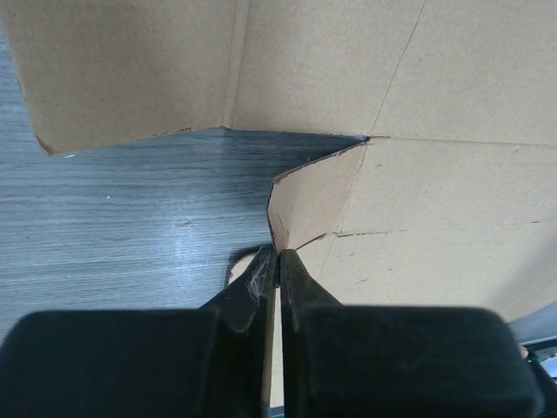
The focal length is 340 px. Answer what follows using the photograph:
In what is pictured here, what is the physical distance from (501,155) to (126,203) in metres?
0.185

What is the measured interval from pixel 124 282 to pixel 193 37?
126 millimetres

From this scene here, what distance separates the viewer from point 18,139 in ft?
0.364

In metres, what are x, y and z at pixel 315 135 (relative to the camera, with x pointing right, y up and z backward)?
(0.015, 0.031, -0.140)

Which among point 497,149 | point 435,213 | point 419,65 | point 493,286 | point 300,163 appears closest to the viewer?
point 419,65

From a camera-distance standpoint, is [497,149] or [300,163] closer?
[300,163]

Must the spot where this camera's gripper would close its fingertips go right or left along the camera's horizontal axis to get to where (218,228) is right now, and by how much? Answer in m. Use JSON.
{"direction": "left", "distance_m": 0.027}

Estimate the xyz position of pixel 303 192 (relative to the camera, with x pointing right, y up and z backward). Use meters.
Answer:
(0.011, 0.008, -0.155)

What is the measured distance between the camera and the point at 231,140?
13.2 centimetres

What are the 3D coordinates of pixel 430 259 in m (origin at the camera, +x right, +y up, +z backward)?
(0.103, -0.034, -0.231)

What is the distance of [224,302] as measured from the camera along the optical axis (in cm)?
8.4

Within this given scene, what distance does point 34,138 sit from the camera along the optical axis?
11.2cm

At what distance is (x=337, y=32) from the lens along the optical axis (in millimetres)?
110

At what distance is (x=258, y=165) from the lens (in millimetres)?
144

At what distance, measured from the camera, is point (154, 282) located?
0.584ft

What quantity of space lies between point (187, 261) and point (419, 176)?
125 mm

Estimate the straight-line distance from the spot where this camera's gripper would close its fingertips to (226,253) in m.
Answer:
0.038

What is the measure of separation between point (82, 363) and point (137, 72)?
0.304 ft

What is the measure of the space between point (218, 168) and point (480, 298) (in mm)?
281

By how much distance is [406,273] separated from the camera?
234 mm

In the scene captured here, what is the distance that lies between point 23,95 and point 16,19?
0.020 metres

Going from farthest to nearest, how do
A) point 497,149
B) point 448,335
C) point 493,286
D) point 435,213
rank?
point 493,286, point 435,213, point 497,149, point 448,335

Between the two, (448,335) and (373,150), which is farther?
(373,150)

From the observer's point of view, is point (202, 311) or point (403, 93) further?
point (403, 93)

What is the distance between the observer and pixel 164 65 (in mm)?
102

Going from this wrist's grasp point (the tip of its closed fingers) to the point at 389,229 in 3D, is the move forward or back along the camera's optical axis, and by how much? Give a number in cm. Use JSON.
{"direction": "forward", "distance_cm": 4.5}

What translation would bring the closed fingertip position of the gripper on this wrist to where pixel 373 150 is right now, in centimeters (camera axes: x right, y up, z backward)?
(4.5, 4.4, -0.2)
